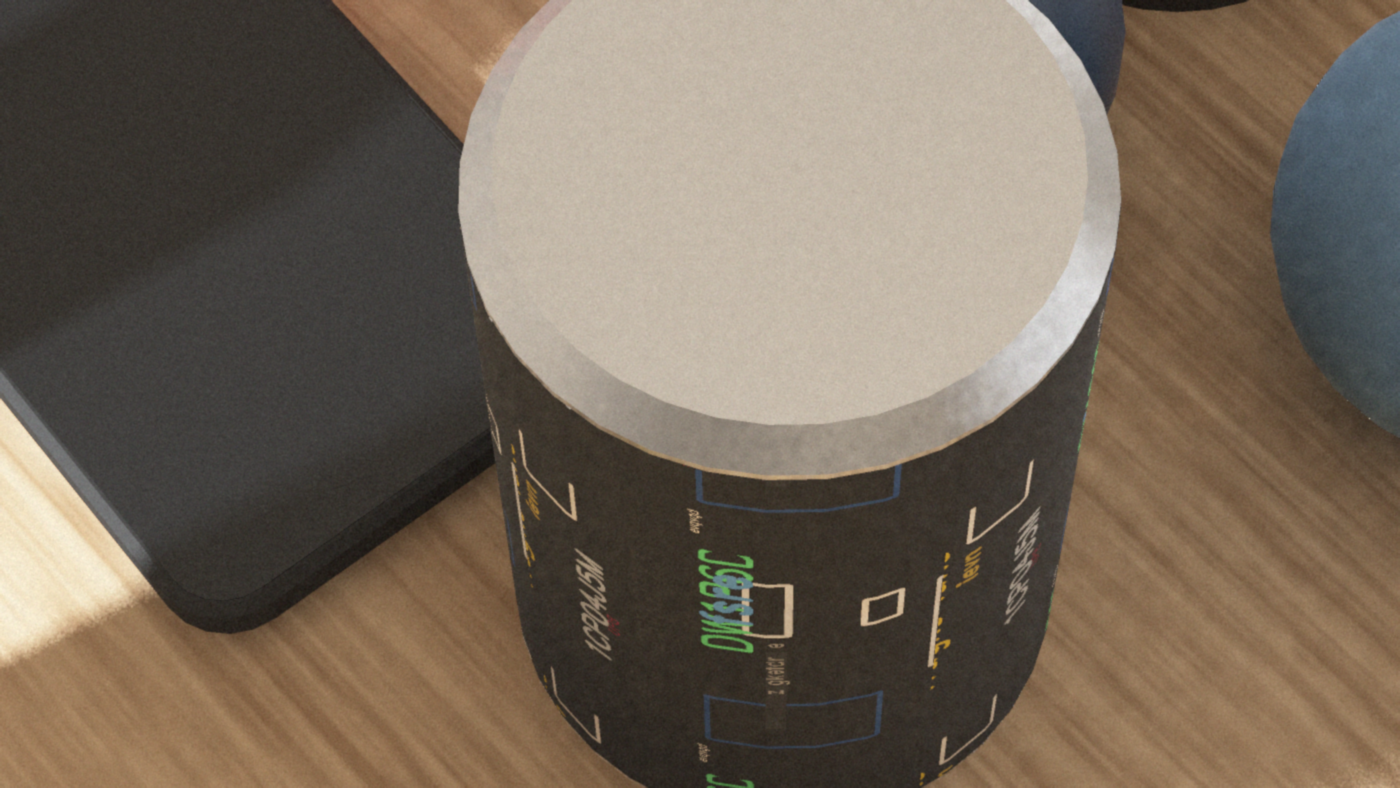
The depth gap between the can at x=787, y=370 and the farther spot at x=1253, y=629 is 10.5 cm.
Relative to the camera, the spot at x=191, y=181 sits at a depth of 49.1 cm.
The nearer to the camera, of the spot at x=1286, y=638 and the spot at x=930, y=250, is the spot at x=930, y=250.
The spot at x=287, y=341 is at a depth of 47.8 cm.
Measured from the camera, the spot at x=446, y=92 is 50.8 cm away.
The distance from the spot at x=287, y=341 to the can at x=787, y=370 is 13.8 cm.
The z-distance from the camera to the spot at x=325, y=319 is 48.0 cm.
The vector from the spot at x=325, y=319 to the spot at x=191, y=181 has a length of 3.1 cm.
